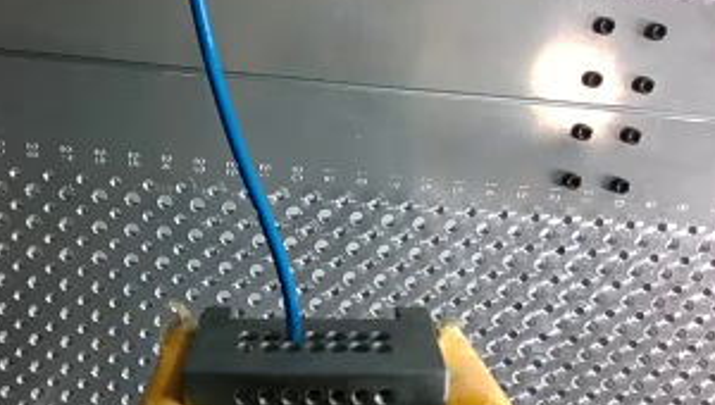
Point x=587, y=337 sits 18.9 inches from the camera.
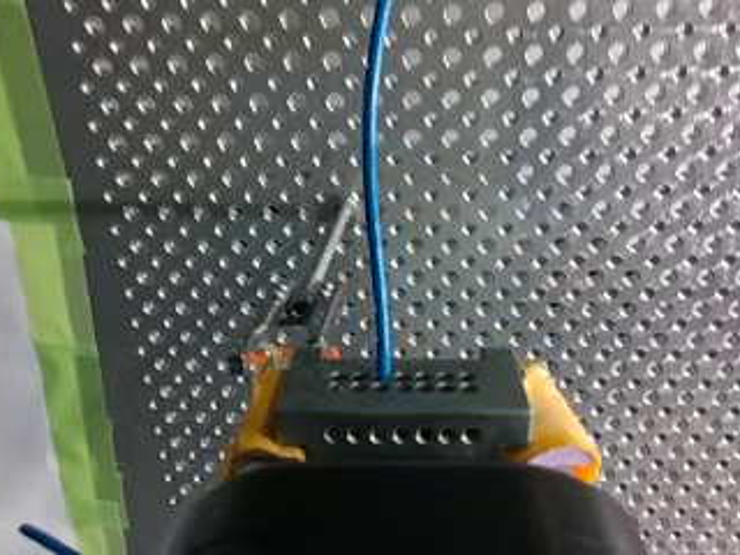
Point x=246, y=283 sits 16.2 inches from the camera.
